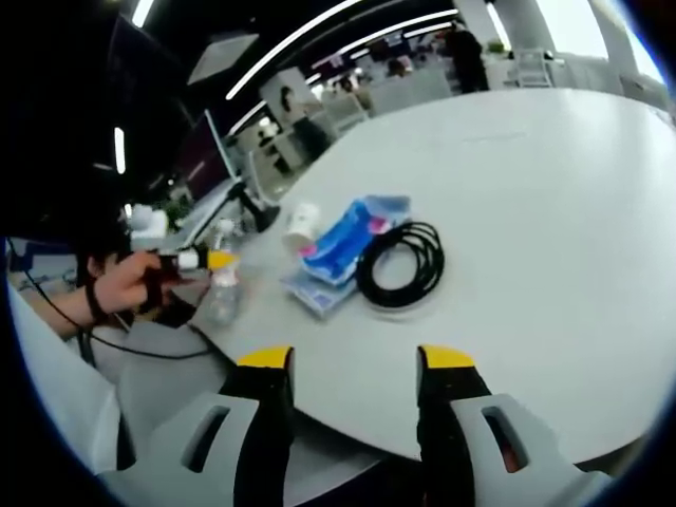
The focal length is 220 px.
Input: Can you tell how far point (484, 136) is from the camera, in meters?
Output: 0.404 meters
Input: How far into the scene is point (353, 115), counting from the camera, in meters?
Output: 2.565 meters
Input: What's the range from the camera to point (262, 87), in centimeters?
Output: 323.0 centimeters
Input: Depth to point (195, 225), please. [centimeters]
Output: 46.7 centimeters
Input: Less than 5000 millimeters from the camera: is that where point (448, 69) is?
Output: Yes
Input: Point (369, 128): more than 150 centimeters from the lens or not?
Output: No
